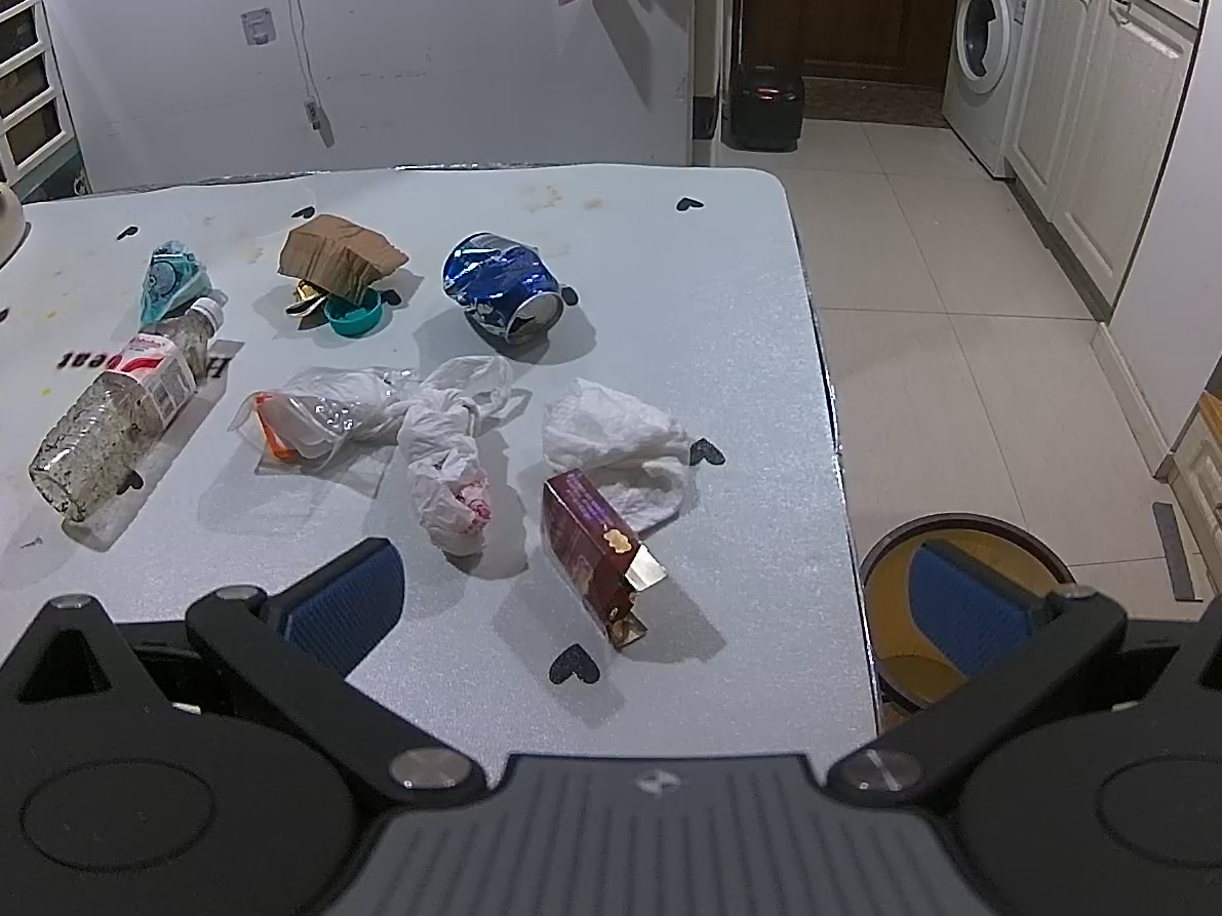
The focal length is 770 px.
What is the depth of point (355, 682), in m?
0.379
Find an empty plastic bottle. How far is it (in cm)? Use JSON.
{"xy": [120, 415], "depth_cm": 46.8}
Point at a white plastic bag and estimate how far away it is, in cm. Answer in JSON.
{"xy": [443, 451], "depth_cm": 46.0}
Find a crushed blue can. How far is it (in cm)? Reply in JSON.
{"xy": [502, 289], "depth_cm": 56.8}
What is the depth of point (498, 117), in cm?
110.2
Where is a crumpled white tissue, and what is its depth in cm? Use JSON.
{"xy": [623, 441], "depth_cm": 47.2}
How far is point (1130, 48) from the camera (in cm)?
151.1
